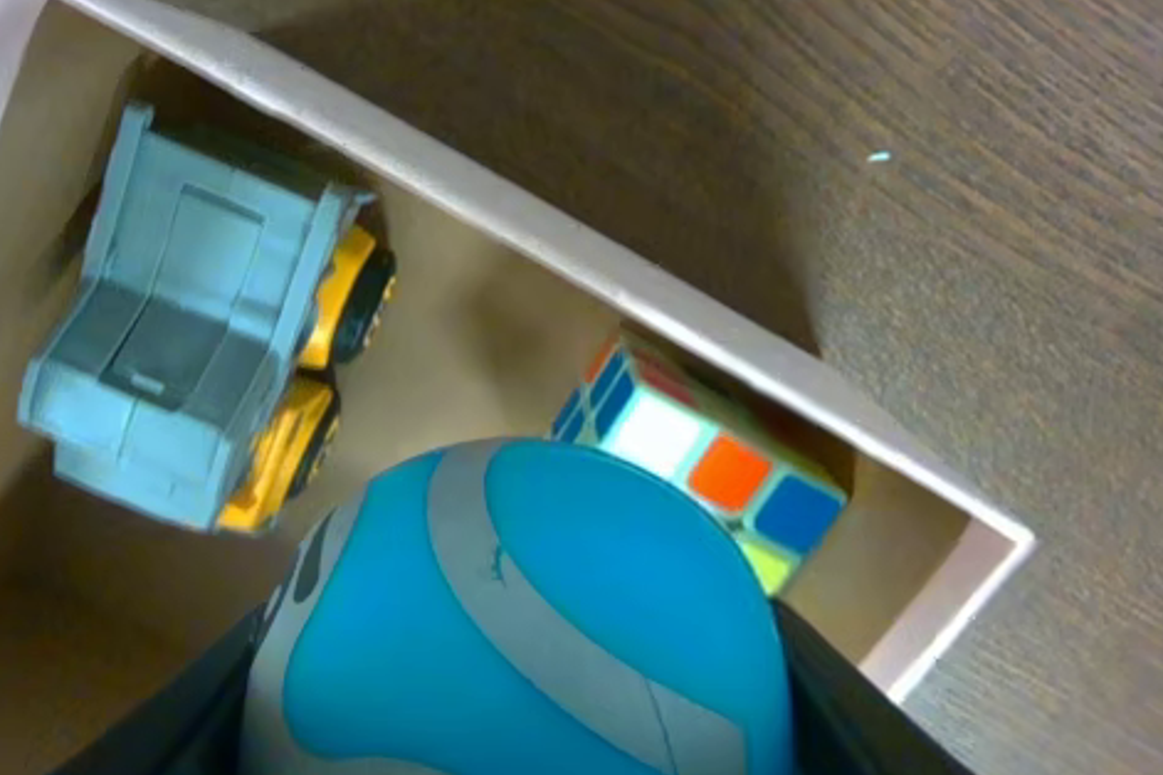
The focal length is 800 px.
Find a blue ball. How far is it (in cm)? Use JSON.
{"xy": [527, 613], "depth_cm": 7.3}
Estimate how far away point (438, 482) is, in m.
0.085
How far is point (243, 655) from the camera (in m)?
0.080
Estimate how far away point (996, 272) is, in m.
0.223
